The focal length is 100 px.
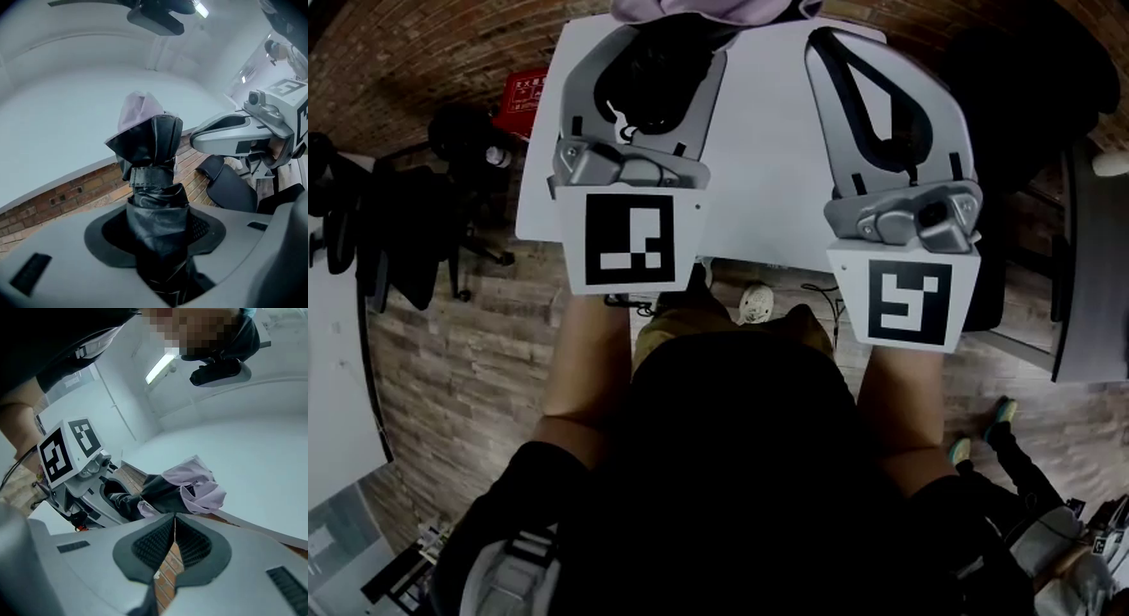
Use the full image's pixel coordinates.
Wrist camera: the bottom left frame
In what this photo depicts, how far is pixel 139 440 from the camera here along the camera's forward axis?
306.9 cm

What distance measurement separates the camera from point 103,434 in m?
2.610

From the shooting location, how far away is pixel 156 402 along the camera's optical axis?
2.753 metres

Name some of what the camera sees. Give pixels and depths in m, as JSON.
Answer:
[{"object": "umbrella", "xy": [161, 491], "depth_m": 0.130}]

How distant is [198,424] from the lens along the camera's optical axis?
5.964 ft

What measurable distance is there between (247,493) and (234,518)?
145 mm

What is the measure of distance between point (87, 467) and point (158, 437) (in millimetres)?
2721

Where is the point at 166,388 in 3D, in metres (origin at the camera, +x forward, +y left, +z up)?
(2.115, -0.244, 1.891)

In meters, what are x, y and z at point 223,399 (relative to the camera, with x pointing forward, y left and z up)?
(1.241, -1.147, 1.131)

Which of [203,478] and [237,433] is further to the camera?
[237,433]

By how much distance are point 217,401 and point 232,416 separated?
1.319 feet

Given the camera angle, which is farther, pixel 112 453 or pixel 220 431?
pixel 112 453

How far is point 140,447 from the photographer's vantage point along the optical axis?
2747 mm

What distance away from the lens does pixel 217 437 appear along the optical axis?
0.941 meters

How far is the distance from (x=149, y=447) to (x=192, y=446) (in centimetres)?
126.3

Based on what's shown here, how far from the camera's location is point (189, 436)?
57.21 inches

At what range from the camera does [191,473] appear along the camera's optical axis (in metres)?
0.129

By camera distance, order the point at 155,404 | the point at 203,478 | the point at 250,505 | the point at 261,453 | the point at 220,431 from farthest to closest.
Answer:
the point at 155,404, the point at 220,431, the point at 261,453, the point at 250,505, the point at 203,478
